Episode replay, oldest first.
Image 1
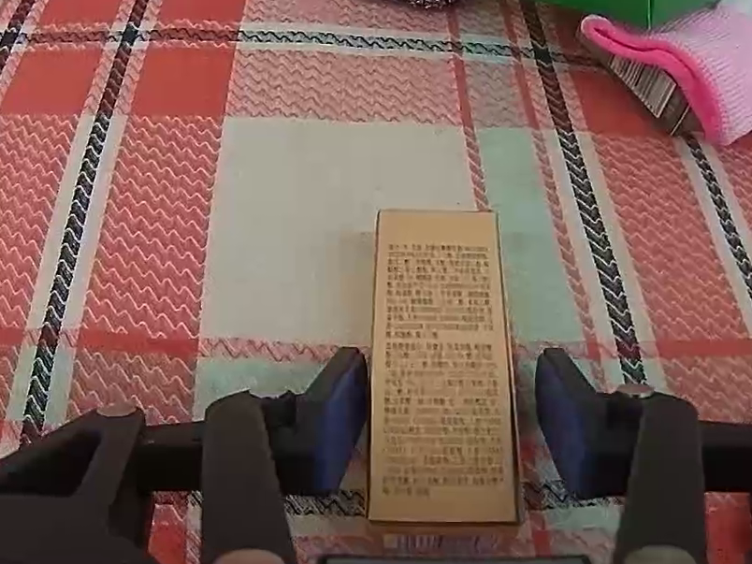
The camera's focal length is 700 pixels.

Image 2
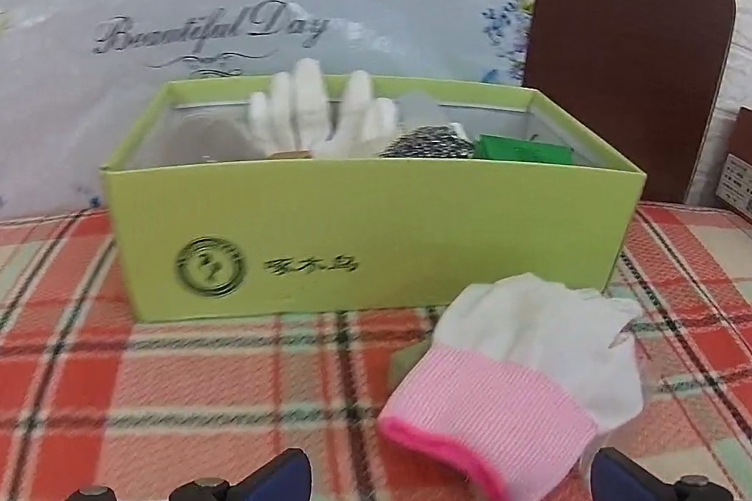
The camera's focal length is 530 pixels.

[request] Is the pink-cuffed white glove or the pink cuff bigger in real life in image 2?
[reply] The pink-cuffed white glove
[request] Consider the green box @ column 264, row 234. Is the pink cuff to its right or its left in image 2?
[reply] Right
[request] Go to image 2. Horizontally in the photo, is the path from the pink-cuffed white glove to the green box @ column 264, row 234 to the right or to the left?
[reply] Left
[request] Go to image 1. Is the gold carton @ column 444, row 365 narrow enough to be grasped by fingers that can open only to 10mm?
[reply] No
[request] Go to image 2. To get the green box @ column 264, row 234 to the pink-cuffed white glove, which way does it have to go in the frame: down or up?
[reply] Down
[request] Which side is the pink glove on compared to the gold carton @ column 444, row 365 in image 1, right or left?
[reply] Right
